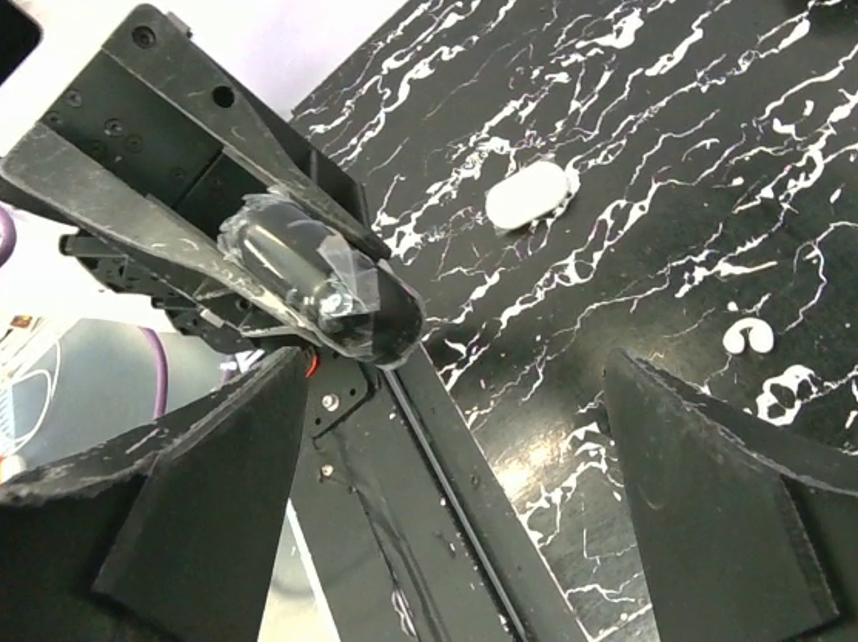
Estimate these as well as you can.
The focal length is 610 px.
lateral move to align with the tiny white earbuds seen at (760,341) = 18.8 centimeters to the right
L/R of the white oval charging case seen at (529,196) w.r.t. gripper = Right
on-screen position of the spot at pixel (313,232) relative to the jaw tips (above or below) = Above
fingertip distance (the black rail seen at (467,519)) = 31.3 centimeters
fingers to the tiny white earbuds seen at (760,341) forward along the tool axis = 12.6 centimeters
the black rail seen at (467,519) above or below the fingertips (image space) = Below
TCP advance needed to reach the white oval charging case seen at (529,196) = 26.9 centimeters
